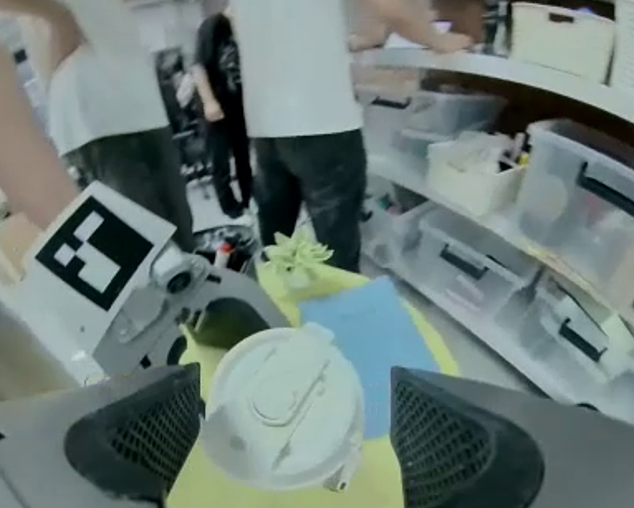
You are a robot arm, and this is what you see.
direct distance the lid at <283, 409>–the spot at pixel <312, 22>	68 centimetres.
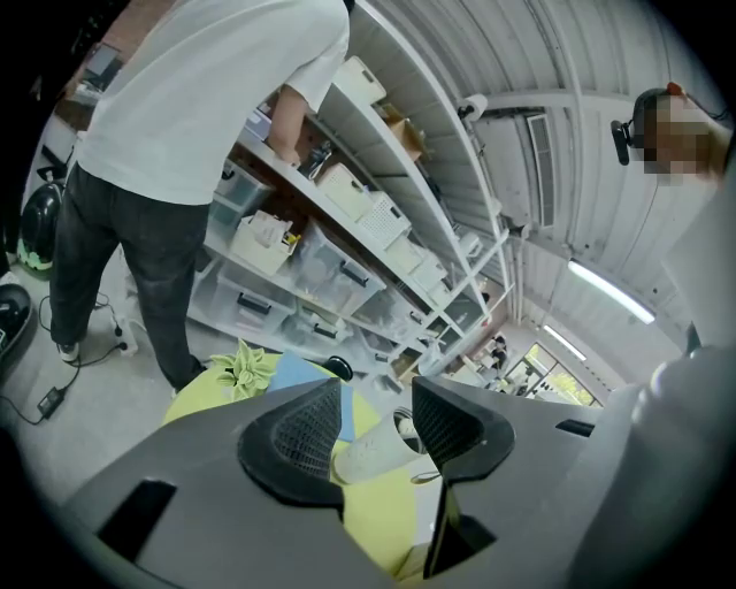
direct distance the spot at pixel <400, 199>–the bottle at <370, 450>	140 centimetres.
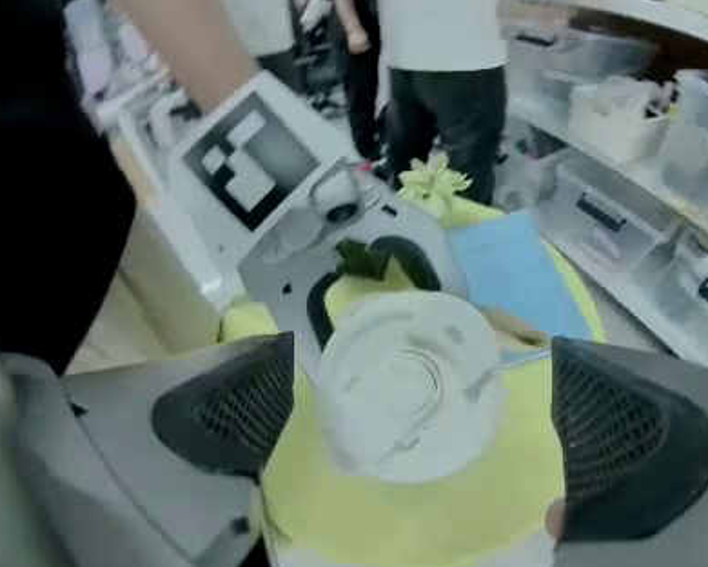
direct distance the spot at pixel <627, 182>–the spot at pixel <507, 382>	84 centimetres.
